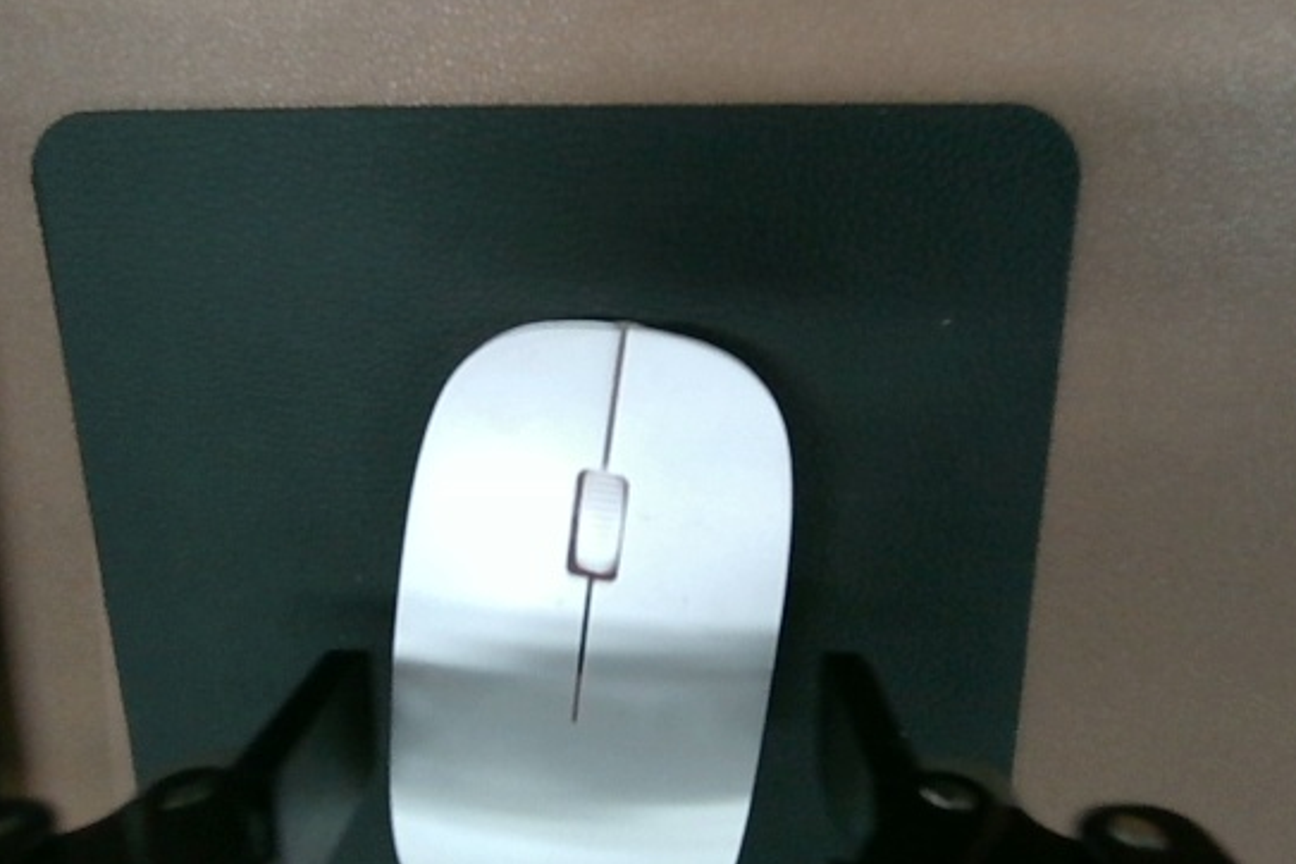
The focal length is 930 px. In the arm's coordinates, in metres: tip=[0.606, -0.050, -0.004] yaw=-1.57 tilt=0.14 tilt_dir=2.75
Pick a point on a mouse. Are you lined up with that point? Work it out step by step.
Mouse: pixel (590, 612)
Where the gripper would land: (593, 718)
Offset right in the picture ~ 0.003 m
Offset up in the picture ~ 0.032 m
Picture right, in the arm's axes = (cos(yaw), sin(yaw)) = (cos(-1.57), sin(-1.57)) = (0.001, -1.000)
Picture up, in the arm's axes = (-sin(yaw), cos(yaw)) = (1.000, 0.001)
Move = offset right * picture right + offset up * picture up = 0.003 * (0.001, -1.000) + 0.032 * (1.000, 0.001) = (0.032, -0.003) m
Goal = tip + move = (0.606, -0.050) + (0.032, -0.003) = (0.638, -0.053) m
Length of the move = sqrt(0.032**2 + (-0.003)**2) = 0.032 m
Lined up (within 0.02 m)? 0.032 >= 0.02, so no
